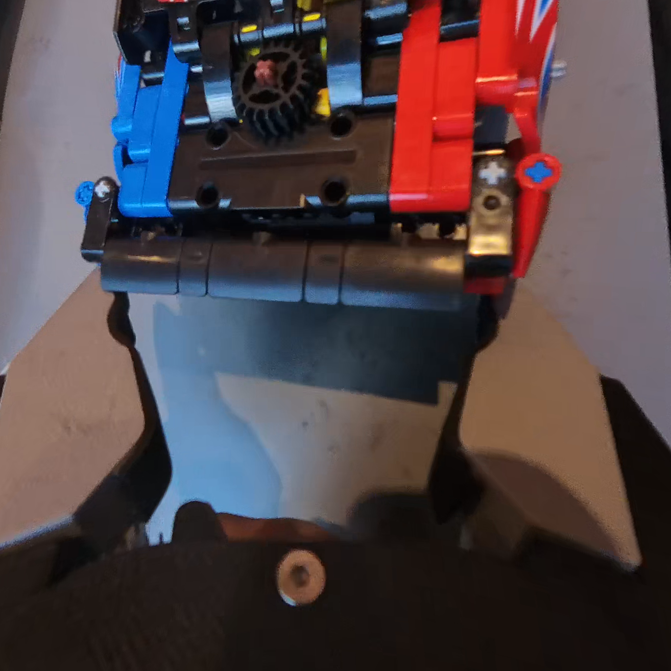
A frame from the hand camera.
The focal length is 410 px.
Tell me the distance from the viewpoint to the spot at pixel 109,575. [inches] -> 2 in
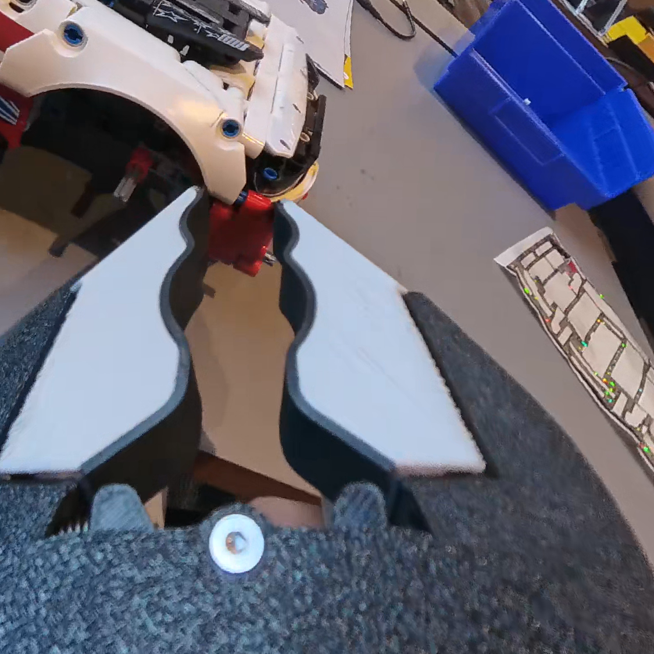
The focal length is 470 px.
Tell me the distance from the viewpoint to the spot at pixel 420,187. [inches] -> 14 in
